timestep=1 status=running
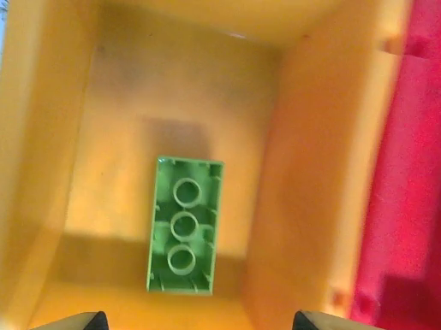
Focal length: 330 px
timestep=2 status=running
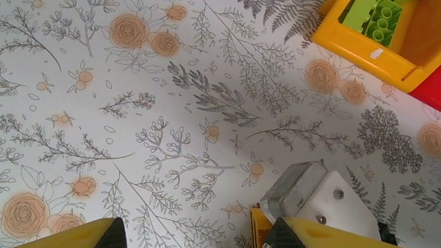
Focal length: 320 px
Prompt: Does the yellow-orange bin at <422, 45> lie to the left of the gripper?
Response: No

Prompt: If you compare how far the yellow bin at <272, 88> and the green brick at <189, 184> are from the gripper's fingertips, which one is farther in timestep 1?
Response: The yellow bin

